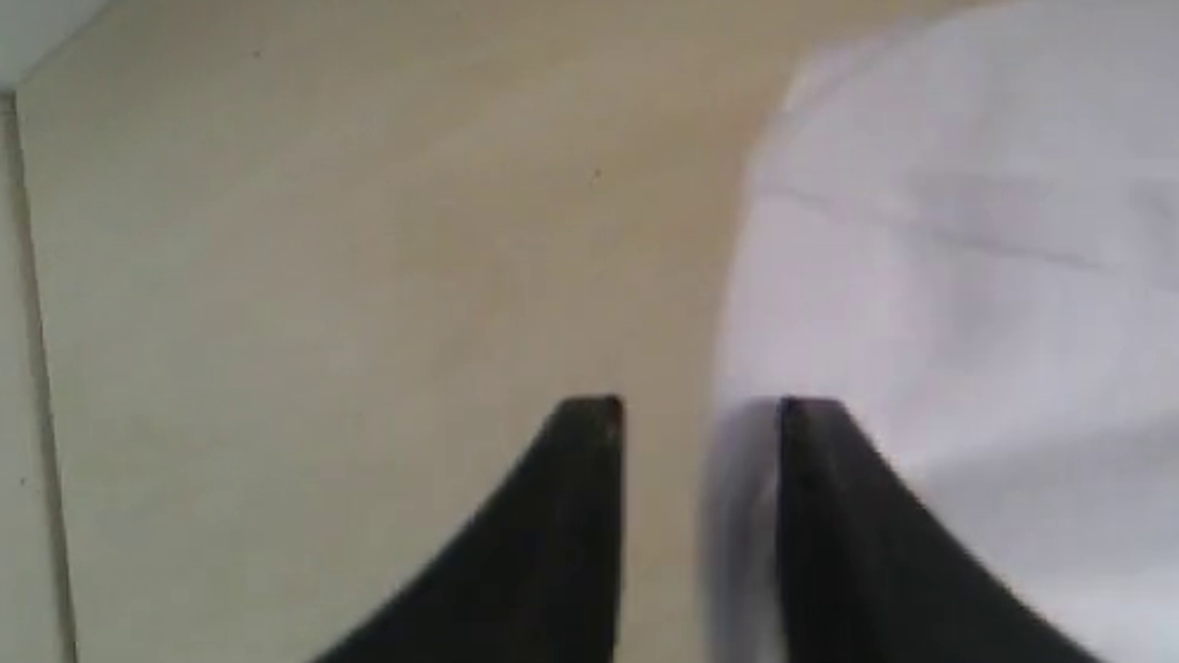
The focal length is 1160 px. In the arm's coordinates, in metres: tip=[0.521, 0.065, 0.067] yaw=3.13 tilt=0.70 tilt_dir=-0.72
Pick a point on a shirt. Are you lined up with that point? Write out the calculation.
Shirt: pixel (1128, 365)
Going straight down, the gripper lands at: (1005, 397)
Error right in the image: about 0.020 m
Error up in the image: about 0.006 m
Image right, in the arm's axes = (cos(yaw), sin(yaw)) = (cos(3.13), sin(3.13)) = (-1.000, 0.012)
Image up, in the arm's axes = (-sin(yaw), cos(yaw)) = (-0.012, -1.000)
Move = error right * image right + error up * image up = 0.020 * (-1.000, 0.012) + 0.006 * (-0.012, -1.000) = (-0.020, -0.006) m
Target = tip + move = (0.521, 0.065) + (-0.020, -0.006) = (0.501, 0.059) m
Length of the move = sqrt((-0.020)^2 + (-0.006)^2) = 0.021 m
Lined up (within 0.02 m)? 0.021 >= 0.02, so no
